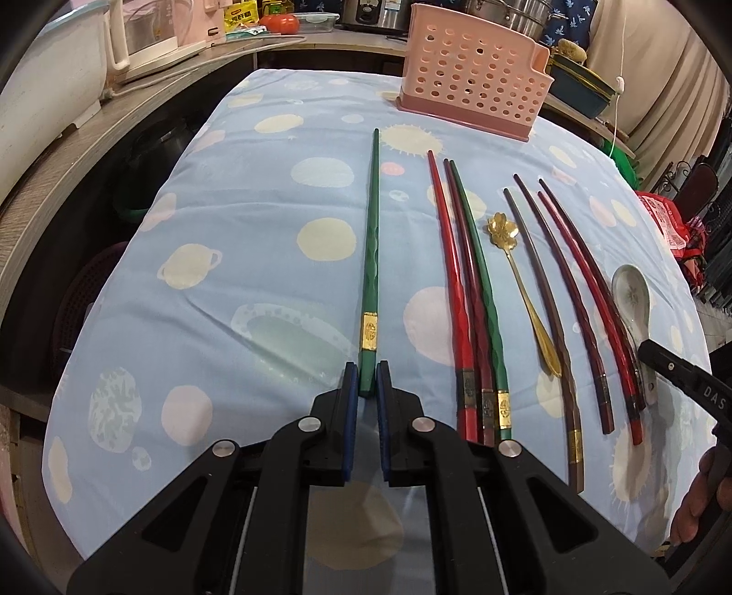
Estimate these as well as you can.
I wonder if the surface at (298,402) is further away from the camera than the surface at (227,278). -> no
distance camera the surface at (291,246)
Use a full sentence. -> The depth of the surface at (291,246) is 0.159 m.
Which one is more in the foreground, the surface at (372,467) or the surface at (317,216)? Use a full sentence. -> Of the two, the surface at (372,467) and the surface at (317,216), the one nearest the camera is the surface at (372,467).
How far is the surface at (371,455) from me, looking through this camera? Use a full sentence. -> Measured from the camera, the surface at (371,455) is 0.107 m away.
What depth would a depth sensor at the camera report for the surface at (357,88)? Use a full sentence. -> From where the picture was taken, the surface at (357,88) is about 0.315 m away.
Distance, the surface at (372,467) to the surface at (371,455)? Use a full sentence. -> The direct distance between the surface at (372,467) and the surface at (371,455) works out to 0.005 m.
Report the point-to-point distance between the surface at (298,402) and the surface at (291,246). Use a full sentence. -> The direct distance between the surface at (298,402) and the surface at (291,246) works out to 0.088 m.
